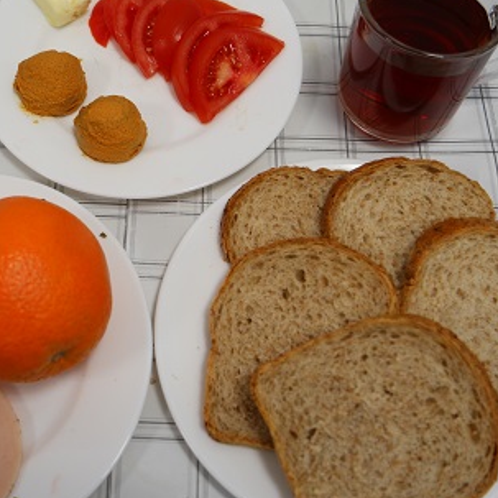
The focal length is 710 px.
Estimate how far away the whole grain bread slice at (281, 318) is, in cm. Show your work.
Endpoints: (366, 257), (207, 433)
Physical size ~ 11.5 cm
Size in pixels = sqrt((366 - 207)**2 + (433 - 257)**2) = 237 px
Distance = focal length * physical size / size in pixels = 710 * 11.5 / 237 = 34.5 cm
